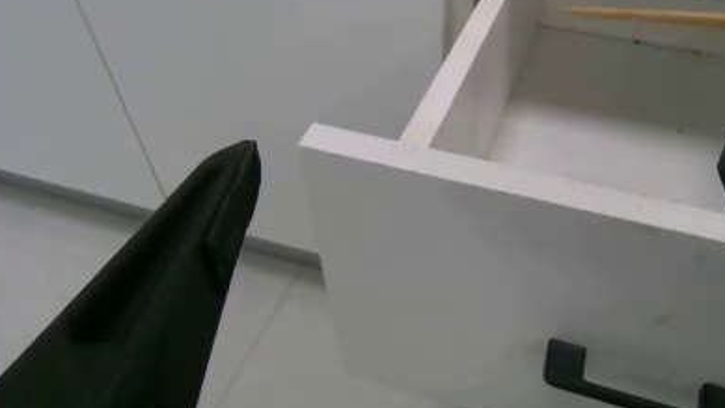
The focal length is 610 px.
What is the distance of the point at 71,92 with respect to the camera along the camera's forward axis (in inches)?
29.40

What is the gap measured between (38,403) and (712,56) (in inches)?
26.78

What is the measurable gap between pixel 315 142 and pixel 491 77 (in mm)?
226

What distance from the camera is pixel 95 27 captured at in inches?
25.91

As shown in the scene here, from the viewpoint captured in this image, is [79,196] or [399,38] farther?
[79,196]

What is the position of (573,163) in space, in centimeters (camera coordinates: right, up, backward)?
(18.4, 3.5, -51.6)

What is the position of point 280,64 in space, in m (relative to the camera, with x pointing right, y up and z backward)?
(-0.074, 0.130, -0.590)

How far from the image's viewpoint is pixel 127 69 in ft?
2.239

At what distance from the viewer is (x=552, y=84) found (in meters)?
0.585

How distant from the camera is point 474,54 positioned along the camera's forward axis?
40.8 cm

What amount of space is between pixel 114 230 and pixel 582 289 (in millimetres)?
820

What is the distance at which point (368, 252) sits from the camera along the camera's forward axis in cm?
33.3

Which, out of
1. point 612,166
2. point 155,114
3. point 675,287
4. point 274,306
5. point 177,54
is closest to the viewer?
point 675,287

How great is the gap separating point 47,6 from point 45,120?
181mm

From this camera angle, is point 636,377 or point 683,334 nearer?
point 683,334

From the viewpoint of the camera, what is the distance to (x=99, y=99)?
73.7 cm

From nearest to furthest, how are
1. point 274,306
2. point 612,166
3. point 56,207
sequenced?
point 612,166 < point 274,306 < point 56,207

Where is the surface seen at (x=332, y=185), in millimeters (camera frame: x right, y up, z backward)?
(-14, 9, -307)

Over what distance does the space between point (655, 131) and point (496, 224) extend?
1.085 ft

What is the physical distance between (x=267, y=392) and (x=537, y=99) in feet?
1.538

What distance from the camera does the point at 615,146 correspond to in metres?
0.523

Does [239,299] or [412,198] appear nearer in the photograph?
[412,198]

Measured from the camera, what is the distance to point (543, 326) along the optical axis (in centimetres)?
32.1
